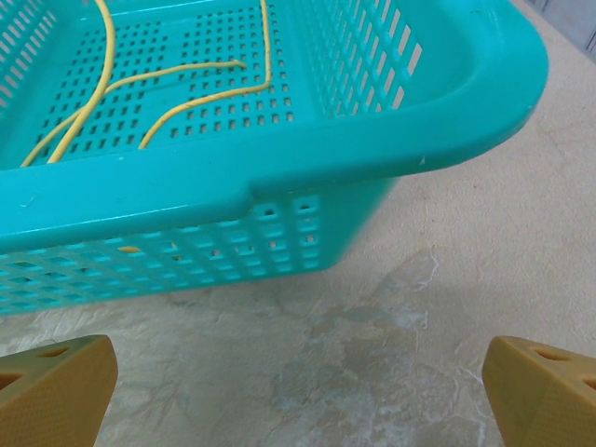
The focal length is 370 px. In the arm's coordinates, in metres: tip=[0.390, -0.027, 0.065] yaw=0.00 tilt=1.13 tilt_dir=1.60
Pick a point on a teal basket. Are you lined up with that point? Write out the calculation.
Teal basket: at (255, 186)
Spot straight below the gripper: (308, 400)
Gap right in the picture ≈ -0.003 m
Gap up in the picture ≈ 0.012 m
Picture right, in the arm's axes = (cos(yaw), sin(yaw)) = (cos(0.00), sin(0.00)) = (1.000, 0.000)
Picture up, in the arm's axes = (-sin(yaw), cos(yaw)) = (0.000, 1.000)
Move = gap right × picture right + gap up × picture up = -0.003 × (1.000, 0.000) + 0.012 × (0.000, 1.000) = (-0.003, 0.012) m
Goal = tip + move = (0.390, -0.027) + (-0.003, 0.012) = (0.387, -0.015) m
Length of the move = √((-0.003)² + 0.012²) = 0.012 m
Lined up (within 0.02 m)? 0.012 < 0.02, so yes
